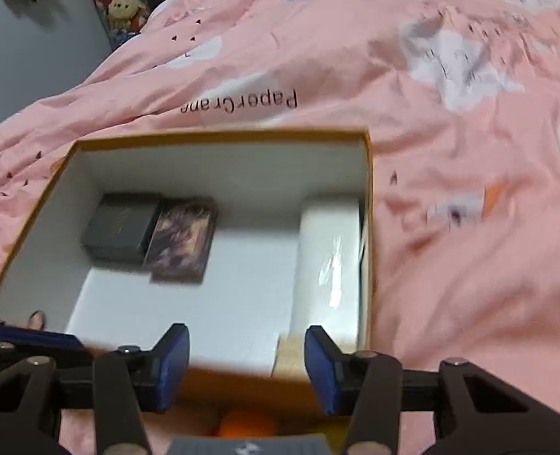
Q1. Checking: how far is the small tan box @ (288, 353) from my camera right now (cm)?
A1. Roughly 28.4 centimetres.

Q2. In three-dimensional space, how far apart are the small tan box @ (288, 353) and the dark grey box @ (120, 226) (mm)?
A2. Just about 237 millimetres.

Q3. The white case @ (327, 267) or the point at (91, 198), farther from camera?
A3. Probably the point at (91, 198).

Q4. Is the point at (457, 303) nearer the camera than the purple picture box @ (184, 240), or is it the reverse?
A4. Closer: the point at (457, 303)

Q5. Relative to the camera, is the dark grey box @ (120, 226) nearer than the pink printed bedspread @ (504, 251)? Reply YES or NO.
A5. NO

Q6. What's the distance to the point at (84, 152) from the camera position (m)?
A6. 0.404 metres, roughly.

